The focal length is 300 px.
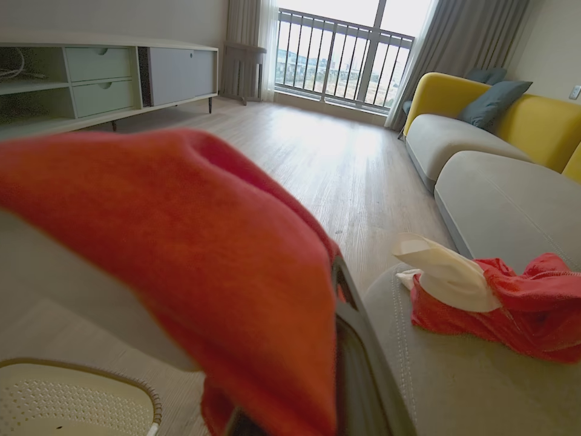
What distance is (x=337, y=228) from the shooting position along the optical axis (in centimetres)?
124.2

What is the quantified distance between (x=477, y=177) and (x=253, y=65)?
2.890 meters

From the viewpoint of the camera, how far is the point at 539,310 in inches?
11.13

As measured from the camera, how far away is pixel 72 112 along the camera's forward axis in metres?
1.413

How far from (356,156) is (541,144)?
113.1cm

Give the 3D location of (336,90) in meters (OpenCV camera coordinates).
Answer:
(0.579, -1.605, 3.709)

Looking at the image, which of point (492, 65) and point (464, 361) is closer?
point (464, 361)

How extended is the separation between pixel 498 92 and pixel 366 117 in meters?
1.622

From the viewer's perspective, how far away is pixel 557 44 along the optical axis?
81.98 inches

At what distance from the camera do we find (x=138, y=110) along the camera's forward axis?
5.830 ft

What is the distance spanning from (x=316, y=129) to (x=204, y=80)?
1.007 meters

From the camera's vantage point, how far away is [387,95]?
365.1 cm

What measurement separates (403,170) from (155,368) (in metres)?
1.895

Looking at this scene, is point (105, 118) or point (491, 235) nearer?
point (491, 235)

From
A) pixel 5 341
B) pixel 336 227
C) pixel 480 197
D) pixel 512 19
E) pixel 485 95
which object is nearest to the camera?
pixel 5 341

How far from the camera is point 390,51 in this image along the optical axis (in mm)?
3464

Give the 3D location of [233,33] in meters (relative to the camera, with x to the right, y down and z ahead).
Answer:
(-0.605, -1.995, 3.255)

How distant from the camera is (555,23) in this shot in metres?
2.163

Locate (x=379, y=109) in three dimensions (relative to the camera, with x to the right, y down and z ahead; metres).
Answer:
(1.105, -1.345, 3.614)

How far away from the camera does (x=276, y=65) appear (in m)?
3.496

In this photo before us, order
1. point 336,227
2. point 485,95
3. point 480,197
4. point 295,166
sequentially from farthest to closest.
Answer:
1. point 485,95
2. point 295,166
3. point 336,227
4. point 480,197

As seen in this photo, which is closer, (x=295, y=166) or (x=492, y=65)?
(x=295, y=166)

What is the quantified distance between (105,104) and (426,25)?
122.76 inches
